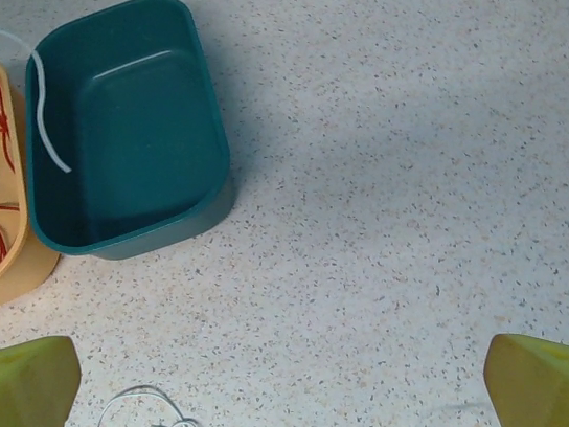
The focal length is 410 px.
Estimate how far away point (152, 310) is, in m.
0.338
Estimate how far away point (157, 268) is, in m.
0.351
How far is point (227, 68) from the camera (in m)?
0.426
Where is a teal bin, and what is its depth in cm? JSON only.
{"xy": [132, 119], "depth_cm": 41.5}
